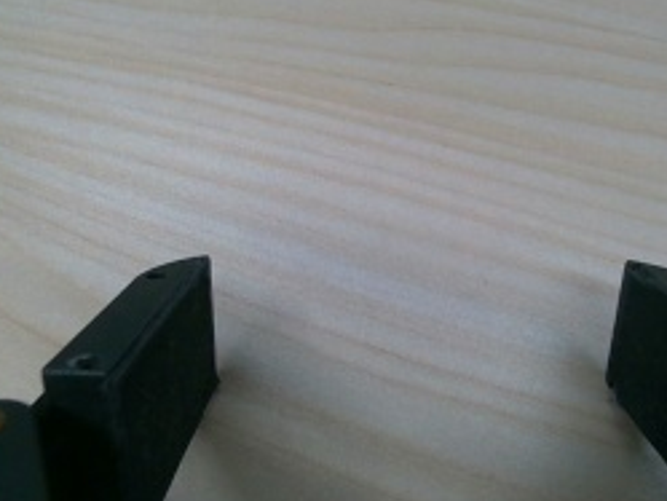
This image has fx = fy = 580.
Operator: Could you estimate how much farther point x=81, y=156 is from the camera than point x=349, y=397? No need to be exact.
Robot: 30mm
Operator: Quick one: depth of point x=84, y=199? No need to be exact.
Robot: 126mm
Operator: Estimate depth: point x=325, y=105. No need to be exact.
Robot: 138mm
Operator: Distance between point x=282, y=247 and point x=349, y=397 please
No need to be exact.
Robot: 34mm
Operator: Assess if point x=555, y=178 is at a larger distance from the camera than point x=73, y=73. (yes/no)
Robot: No
Operator: Between point x=81, y=156 and point x=325, y=105, what's the distance? No need to be exact.
Robot: 56mm
Operator: please estimate depth for point x=282, y=247
No need to be exact.
Robot: 119mm
Operator: What's the spatial distance between point x=73, y=73 and point x=84, y=199? No need to be exact.
Robot: 40mm
